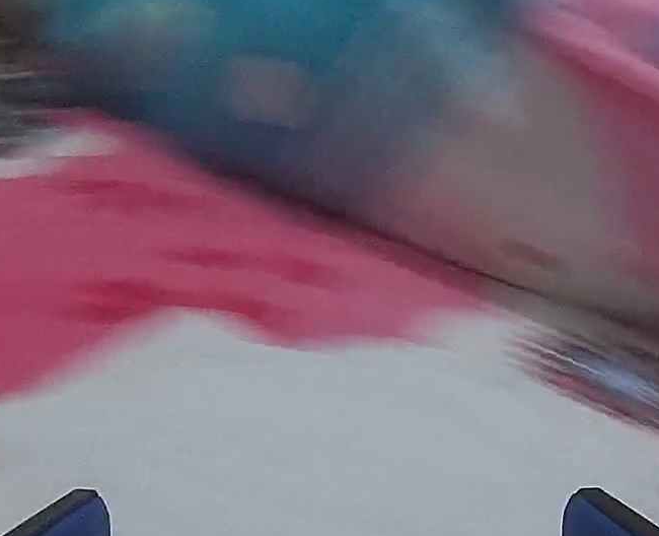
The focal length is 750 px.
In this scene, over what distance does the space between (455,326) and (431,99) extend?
0.545 ft

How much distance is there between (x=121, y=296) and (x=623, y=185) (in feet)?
1.063

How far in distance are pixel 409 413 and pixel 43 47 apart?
75.5 centimetres

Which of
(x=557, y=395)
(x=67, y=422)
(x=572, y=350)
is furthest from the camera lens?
(x=572, y=350)

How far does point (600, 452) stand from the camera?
0.950 feet

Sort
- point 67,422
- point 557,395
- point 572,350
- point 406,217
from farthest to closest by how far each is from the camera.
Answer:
point 406,217 → point 572,350 → point 557,395 → point 67,422

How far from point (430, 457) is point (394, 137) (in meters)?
0.324

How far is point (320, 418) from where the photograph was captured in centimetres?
29.0

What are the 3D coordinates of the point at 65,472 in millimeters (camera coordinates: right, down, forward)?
(-90, 68, 240)

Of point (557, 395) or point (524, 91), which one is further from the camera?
point (524, 91)

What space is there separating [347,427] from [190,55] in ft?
1.720

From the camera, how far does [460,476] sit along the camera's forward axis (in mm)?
266

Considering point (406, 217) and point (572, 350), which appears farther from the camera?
point (406, 217)

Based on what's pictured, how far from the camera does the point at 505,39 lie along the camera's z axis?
508mm

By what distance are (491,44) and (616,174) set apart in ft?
0.418

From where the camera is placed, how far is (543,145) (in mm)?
497

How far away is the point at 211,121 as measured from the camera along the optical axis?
2.220ft

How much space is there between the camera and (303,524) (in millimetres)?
235

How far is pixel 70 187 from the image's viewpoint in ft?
1.914

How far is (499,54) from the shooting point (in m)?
0.510

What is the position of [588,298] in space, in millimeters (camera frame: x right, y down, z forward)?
(187, 21, 527)

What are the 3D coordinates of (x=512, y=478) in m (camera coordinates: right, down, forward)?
(0.068, 0.077, 0.269)

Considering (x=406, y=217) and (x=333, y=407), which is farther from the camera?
(x=406, y=217)
